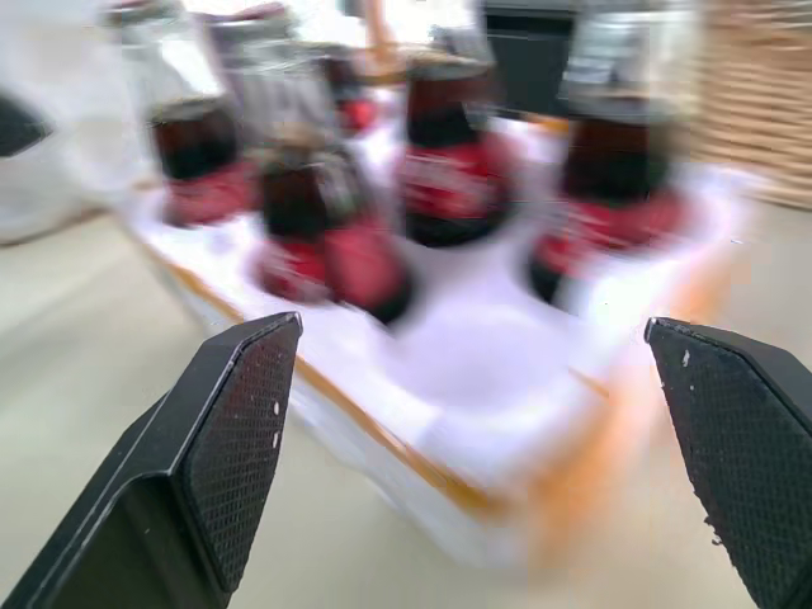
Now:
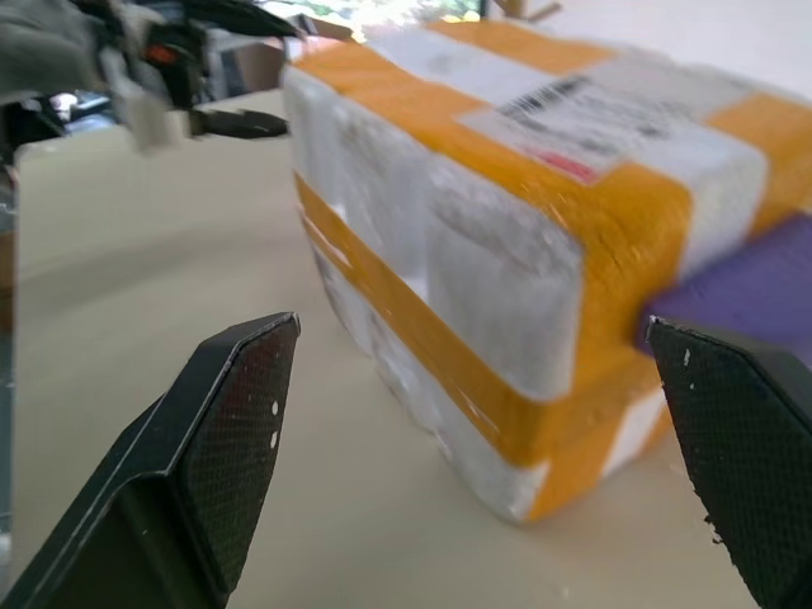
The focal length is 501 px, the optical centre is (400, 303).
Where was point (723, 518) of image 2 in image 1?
on the gripper
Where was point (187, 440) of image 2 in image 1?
on the gripper
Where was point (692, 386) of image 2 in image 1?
on the gripper
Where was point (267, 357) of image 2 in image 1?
on the gripper
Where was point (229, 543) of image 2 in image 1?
on the gripper
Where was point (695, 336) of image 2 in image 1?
on the gripper
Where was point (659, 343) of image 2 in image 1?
on the gripper
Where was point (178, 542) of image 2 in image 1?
on the gripper
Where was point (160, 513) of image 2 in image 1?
on the gripper
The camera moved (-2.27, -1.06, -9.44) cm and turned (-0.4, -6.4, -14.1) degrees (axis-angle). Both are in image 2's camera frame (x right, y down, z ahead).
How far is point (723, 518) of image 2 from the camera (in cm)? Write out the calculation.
Match in image 1: it moves with the camera, so can't triangulate
Depth ≈ 7.6 cm
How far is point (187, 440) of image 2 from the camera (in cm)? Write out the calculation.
Match in image 1: it moves with the camera, so can't triangulate
Depth ≈ 6.0 cm
